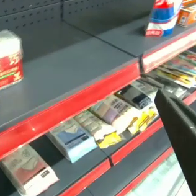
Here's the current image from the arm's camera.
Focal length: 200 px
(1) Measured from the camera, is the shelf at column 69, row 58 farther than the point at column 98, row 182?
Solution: nope
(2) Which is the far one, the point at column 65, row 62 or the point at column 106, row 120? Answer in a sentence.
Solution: The point at column 106, row 120, it's more distant.
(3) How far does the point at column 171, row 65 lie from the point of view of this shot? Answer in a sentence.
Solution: The camera is 1.245 m from the point at column 171, row 65.
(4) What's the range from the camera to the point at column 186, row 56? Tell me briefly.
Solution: Looks like 1.372 m.
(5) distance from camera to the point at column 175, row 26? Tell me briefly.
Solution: Roughly 0.664 m.
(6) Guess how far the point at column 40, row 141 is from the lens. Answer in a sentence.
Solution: I'd say 0.800 m.
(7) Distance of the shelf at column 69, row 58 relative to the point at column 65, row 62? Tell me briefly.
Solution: About 0.022 m.
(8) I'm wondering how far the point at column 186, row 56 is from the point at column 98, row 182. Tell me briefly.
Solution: Close to 0.920 m.
